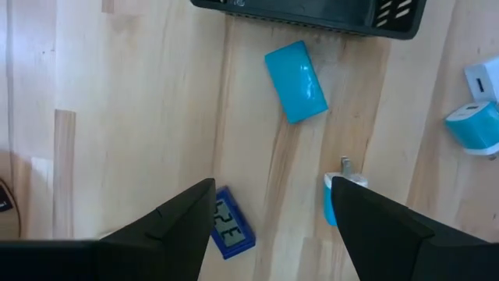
- Forward distance along the approach axis, fingertips to the blue clock at (232, 225)?
- 100 millimetres
- I want to know the distance between the gripper fingertips and the teal block at (296, 82).
- 126 millimetres
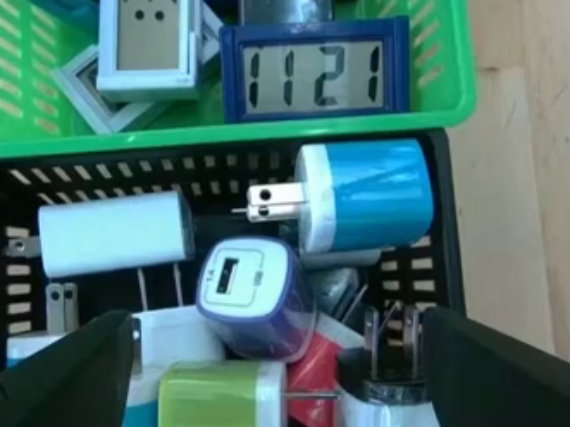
- Forward distance along the approach axis, fingertips to the green tray at (9, 73)?
- 94 millimetres
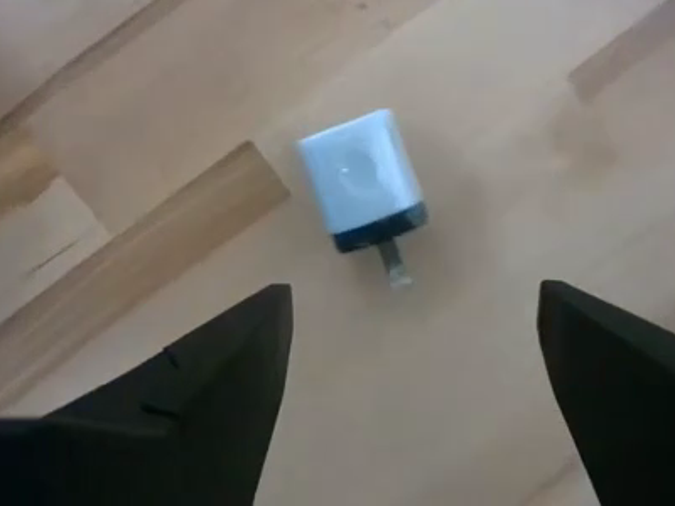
- Forward distance along the approach axis, fingertips to the white cube-shaped plug?
- 43 millimetres
